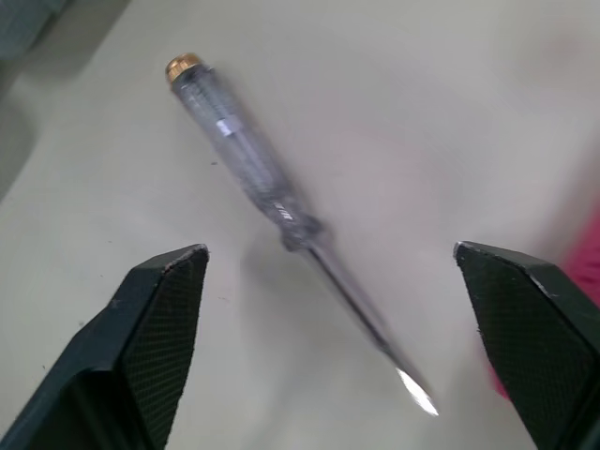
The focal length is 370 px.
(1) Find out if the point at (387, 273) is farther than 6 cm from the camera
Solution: yes
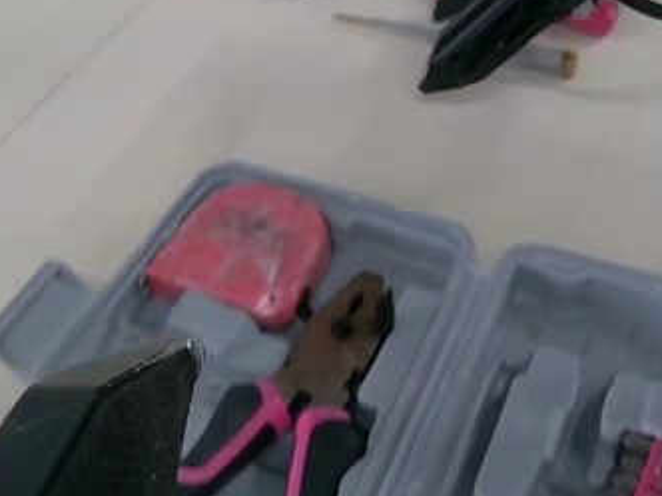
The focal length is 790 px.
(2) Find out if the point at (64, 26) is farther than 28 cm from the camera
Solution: yes
